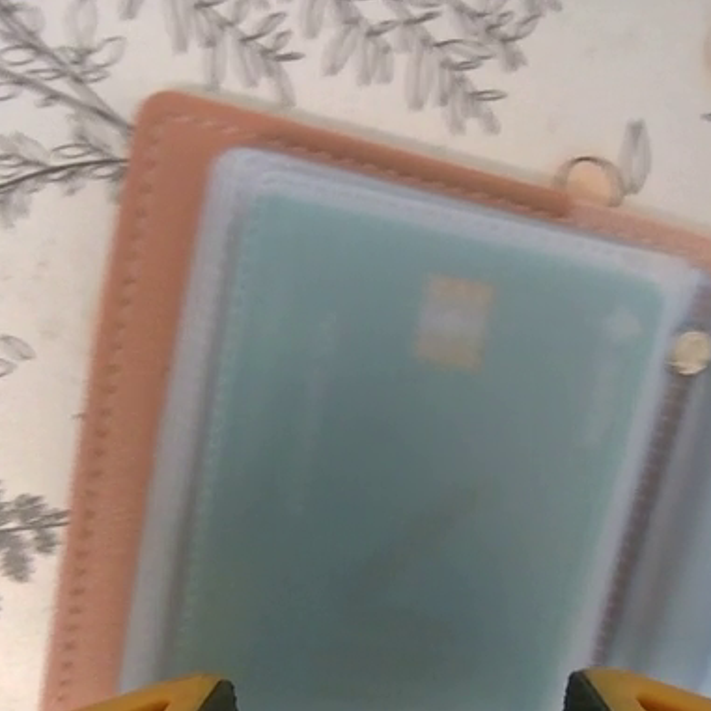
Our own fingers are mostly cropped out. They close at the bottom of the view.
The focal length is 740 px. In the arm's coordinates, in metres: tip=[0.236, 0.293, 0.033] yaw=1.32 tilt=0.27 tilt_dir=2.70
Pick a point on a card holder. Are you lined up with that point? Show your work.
Card holder: at (92, 461)
Spot straight below the gripper: (396, 654)
Gap right in the picture ~ -0.042 m
Gap up in the picture ~ 0.028 m
Picture right, in the arm's axes = (cos(yaw), sin(yaw)) = (cos(1.32), sin(1.32)) = (0.248, 0.969)
Picture up, in the arm's axes = (-sin(yaw), cos(yaw)) = (-0.969, 0.248)
Move = gap right * picture right + gap up * picture up = -0.042 * (0.248, 0.969) + 0.028 * (-0.969, 0.248) = (-0.038, -0.034) m
Goal = tip + move = (0.236, 0.293) + (-0.038, -0.034) = (0.198, 0.259) m
Length of the move = sqrt((-0.038)**2 + (-0.034)**2) = 0.051 m
Lined up (within 0.02 m)? 0.051 >= 0.02, so no
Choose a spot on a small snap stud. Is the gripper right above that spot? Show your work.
Small snap stud: at (695, 349)
Spot straight below the gripper: (396, 654)
Gap right in the picture ~ 0.045 m
Gap up in the picture ~ 0.042 m
Picture right, in the arm's axes = (cos(yaw), sin(yaw)) = (cos(1.32), sin(1.32)) = (0.248, 0.969)
Picture up, in the arm's axes = (-sin(yaw), cos(yaw)) = (-0.969, 0.248)
Move = gap right * picture right + gap up * picture up = 0.045 * (0.248, 0.969) + 0.042 * (-0.969, 0.248) = (-0.030, 0.054) m
Goal = tip + move = (0.236, 0.293) + (-0.030, 0.054) = (0.206, 0.347) m
Length of the move = sqrt((-0.030)**2 + 0.054**2) = 0.062 m
Lined up (within 0.02 m)? 0.062 >= 0.02, so no
